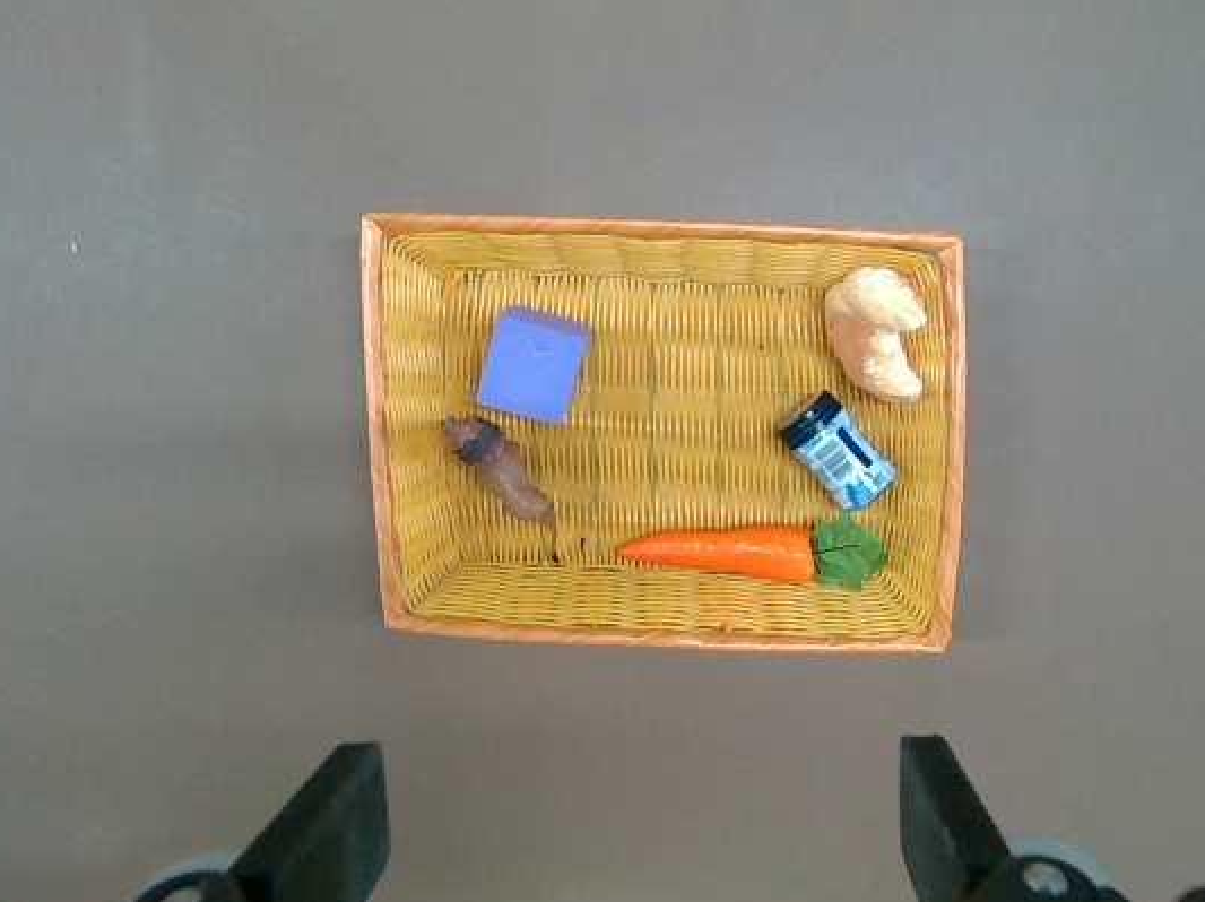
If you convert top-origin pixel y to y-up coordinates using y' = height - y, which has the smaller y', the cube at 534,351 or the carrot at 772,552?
the carrot

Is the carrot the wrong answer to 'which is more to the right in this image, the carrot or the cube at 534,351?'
no

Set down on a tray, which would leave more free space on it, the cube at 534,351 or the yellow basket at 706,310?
the cube

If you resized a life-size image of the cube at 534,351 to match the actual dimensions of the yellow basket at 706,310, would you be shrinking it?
no

